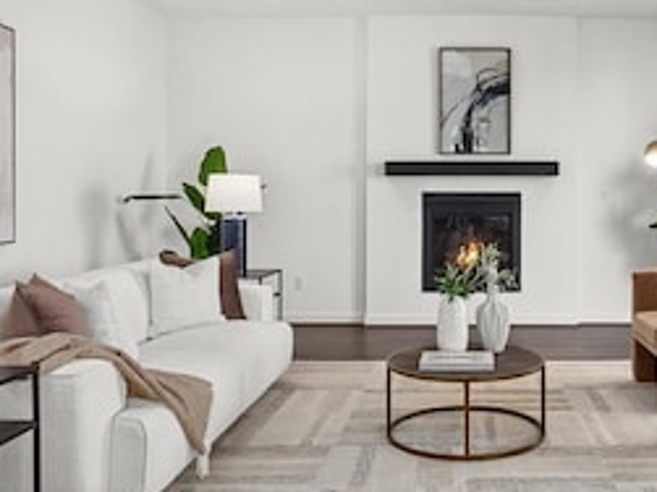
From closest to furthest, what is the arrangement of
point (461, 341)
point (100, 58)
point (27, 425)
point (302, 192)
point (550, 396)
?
point (27, 425)
point (461, 341)
point (550, 396)
point (100, 58)
point (302, 192)

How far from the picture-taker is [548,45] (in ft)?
22.8

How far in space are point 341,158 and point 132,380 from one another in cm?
448

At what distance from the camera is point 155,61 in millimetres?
7335

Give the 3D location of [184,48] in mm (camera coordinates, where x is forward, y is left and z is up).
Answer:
(7578, 1208, 1730)

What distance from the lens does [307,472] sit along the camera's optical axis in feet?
11.5

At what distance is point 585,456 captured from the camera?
3.49 m

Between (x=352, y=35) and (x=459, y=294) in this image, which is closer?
(x=459, y=294)

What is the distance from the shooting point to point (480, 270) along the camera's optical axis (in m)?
3.99

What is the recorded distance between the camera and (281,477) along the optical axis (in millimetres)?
3448

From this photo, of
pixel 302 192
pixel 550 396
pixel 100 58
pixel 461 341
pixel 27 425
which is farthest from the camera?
pixel 302 192

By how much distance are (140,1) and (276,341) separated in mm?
3552

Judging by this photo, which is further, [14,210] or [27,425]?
[14,210]

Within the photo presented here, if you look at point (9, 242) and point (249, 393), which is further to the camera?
point (9, 242)

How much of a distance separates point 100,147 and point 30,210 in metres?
1.11

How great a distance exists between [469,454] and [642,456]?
0.73m

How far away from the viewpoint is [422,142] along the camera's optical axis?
282 inches

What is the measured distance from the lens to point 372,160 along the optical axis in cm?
725

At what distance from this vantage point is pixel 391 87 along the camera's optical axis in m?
7.17

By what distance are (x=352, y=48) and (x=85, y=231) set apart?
9.04 ft

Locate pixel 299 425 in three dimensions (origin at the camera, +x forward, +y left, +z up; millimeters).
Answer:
(4190, 114, -854)

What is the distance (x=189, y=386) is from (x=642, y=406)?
233 centimetres

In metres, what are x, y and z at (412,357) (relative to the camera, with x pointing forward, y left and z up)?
(3.83, -0.39, -0.50)
